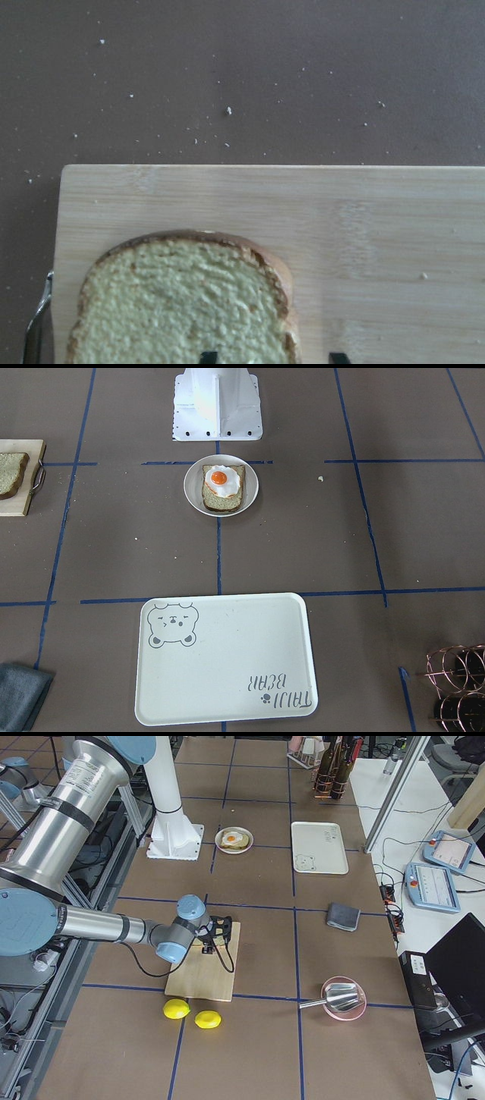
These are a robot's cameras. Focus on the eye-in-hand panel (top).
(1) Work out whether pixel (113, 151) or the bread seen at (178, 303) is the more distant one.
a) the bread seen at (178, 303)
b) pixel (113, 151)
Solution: b
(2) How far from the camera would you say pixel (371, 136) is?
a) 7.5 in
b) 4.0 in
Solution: a
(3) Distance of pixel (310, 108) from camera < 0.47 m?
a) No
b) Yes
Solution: b
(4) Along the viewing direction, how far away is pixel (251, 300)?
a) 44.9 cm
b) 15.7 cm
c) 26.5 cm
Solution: b
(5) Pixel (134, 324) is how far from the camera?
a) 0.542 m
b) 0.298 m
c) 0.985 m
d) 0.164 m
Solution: d
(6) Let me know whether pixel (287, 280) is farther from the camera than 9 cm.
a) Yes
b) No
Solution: a
